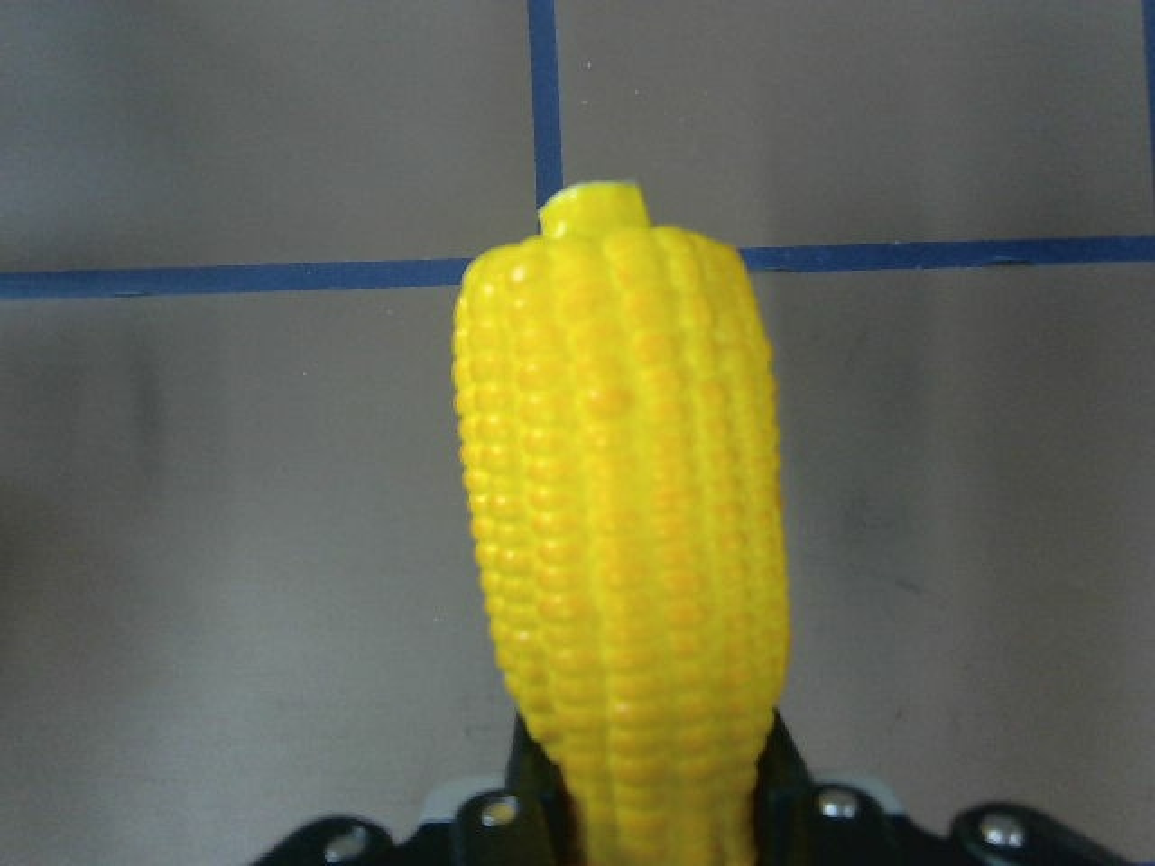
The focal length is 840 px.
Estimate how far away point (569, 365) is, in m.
0.117
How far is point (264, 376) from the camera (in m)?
0.305
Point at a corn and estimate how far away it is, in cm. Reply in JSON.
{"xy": [616, 383], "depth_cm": 11.6}
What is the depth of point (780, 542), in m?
0.129
